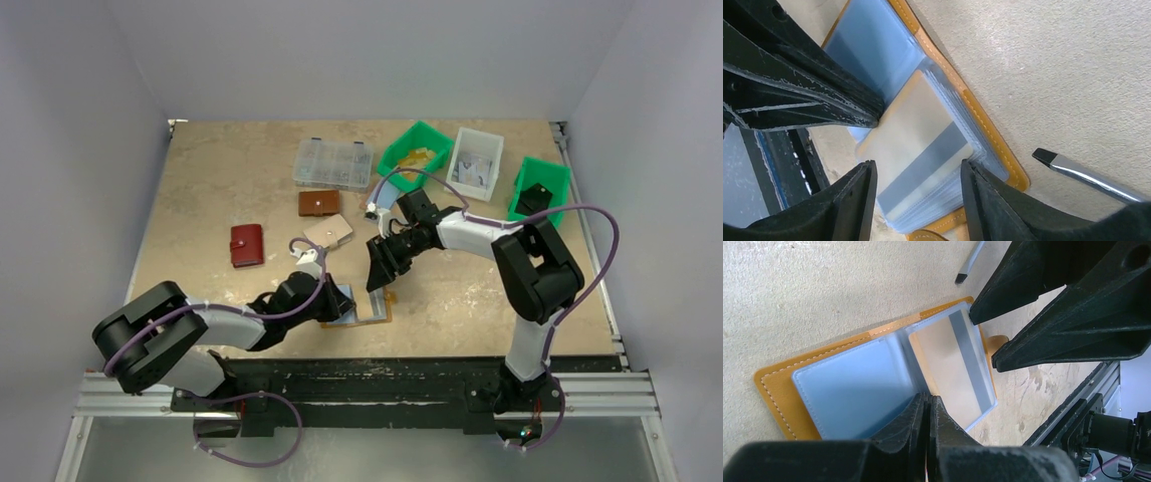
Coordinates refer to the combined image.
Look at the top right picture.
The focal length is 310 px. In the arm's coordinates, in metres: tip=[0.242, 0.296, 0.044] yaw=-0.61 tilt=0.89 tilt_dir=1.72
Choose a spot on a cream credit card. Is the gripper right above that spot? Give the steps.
Cream credit card: pixel (918, 143)
Where the gripper would land: (943, 145)
Error right in the image ≈ -0.018 m
Error up in the image ≈ -0.003 m
Image right, in the arm's axes = (cos(yaw), sin(yaw)) = (cos(-0.61), sin(-0.61)) = (0.820, -0.573)
Image up, in the arm's axes = (-sin(yaw), cos(yaw)) = (0.573, 0.820)
Move = error right × image right + error up × image up = -0.018 × (0.820, -0.573) + (-0.003) × (0.573, 0.820) = (-0.016, 0.008) m
New position = tip + move = (0.242, 0.296) + (-0.016, 0.008) = (0.226, 0.304) m
Length of the move = √((-0.016)² + 0.008²) = 0.018 m
Lined up (within 0.02 m)? 0.018 < 0.02, so yes
